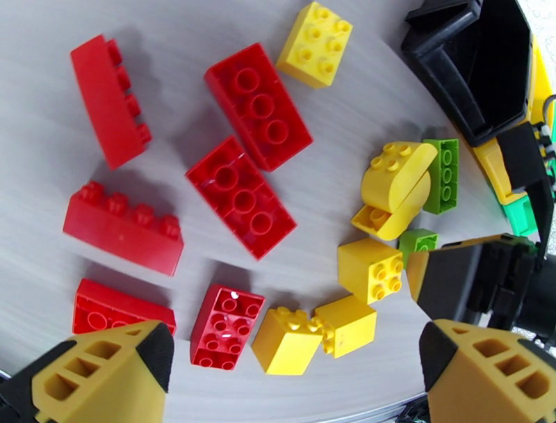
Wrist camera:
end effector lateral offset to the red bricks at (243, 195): Left by 2.6 cm
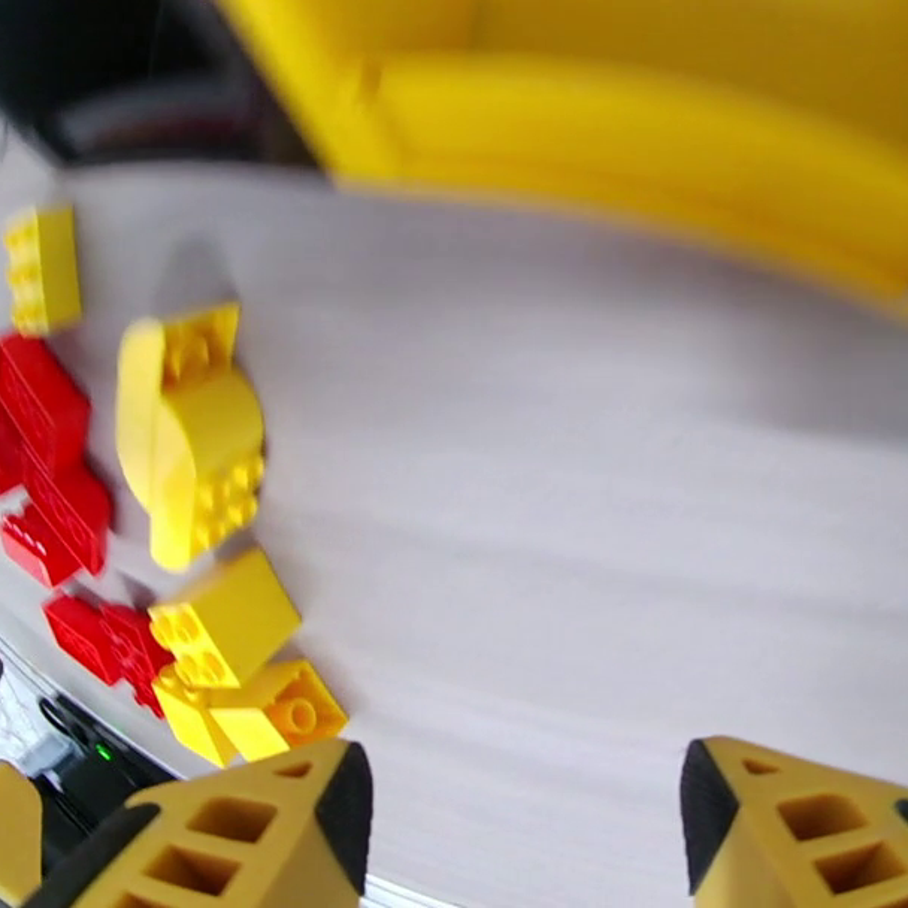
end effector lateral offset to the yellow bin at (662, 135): Right by 1.5 cm
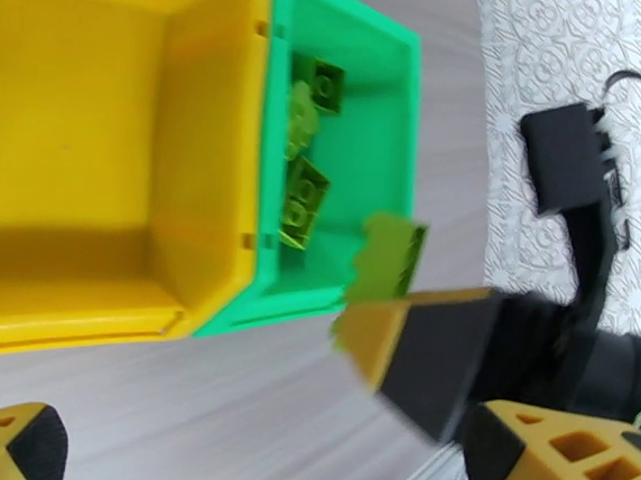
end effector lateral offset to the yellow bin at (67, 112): Left by 8.9 cm
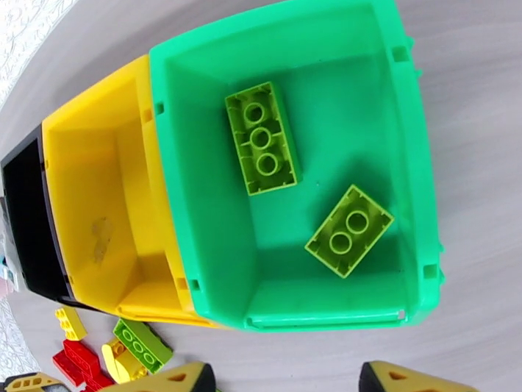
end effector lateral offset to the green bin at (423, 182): Right by 4.8 cm
